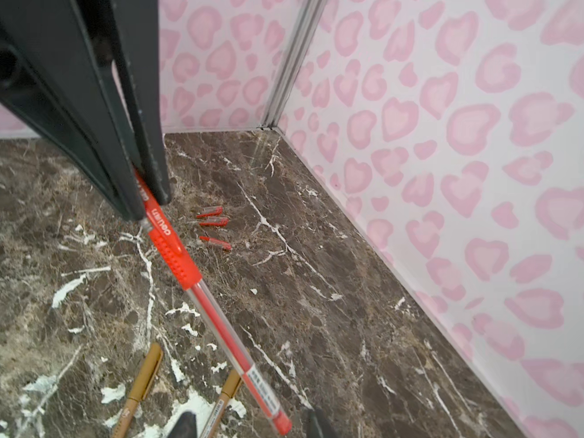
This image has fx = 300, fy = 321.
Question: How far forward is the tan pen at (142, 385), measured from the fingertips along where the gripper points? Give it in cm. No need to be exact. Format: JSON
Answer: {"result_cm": 15}

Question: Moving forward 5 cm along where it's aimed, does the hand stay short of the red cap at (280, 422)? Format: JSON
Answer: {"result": false}

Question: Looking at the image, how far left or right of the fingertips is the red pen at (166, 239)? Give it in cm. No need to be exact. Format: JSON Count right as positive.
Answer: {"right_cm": -3}

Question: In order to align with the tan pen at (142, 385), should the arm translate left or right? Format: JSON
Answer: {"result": "left"}

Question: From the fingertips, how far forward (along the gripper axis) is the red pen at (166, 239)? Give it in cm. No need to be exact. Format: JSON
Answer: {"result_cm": 5}

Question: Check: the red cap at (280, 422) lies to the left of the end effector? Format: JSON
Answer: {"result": false}

